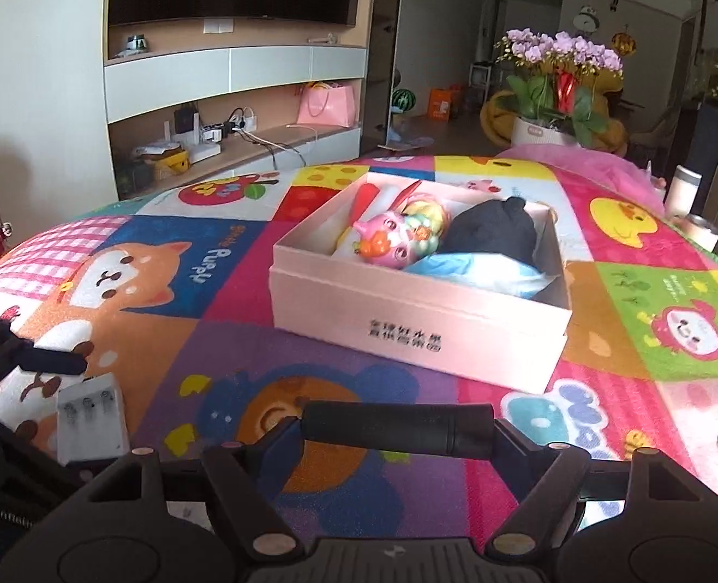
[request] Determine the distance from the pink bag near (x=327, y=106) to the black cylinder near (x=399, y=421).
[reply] 2.375 m
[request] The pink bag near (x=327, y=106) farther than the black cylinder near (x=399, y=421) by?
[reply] 2.077 m
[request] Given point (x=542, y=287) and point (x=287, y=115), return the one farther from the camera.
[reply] Point (x=287, y=115)
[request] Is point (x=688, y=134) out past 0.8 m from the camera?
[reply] Yes
